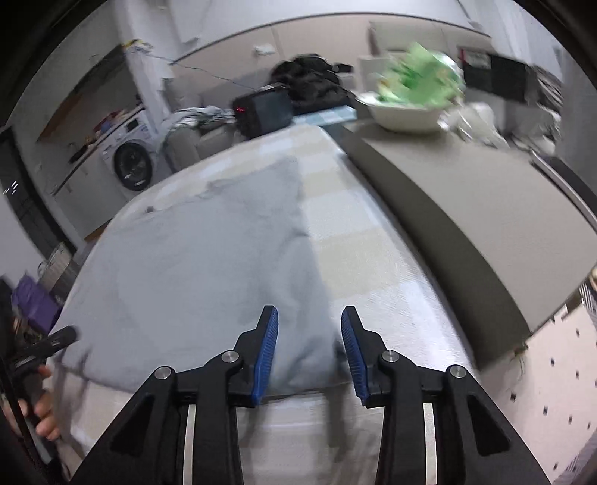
Q1. Compute the depth of the grey-brown counter at (466, 194) in camera coordinates. Reply in plain English.
A1. Seen from the camera, the grey-brown counter at (466, 194) lies at a depth of 15.2 centimetres.

Q2. Ranking point (381, 290) and point (328, 442) by distance from the camera, which comes out farther? Reply in plain English.
A2. Of point (381, 290) and point (328, 442), the more remote from the camera is point (381, 290).

Q3. Distance of point (337, 412) from the lens? Reply in plain English.
A3. In this image, the depth of point (337, 412) is roughly 11.8 centimetres.

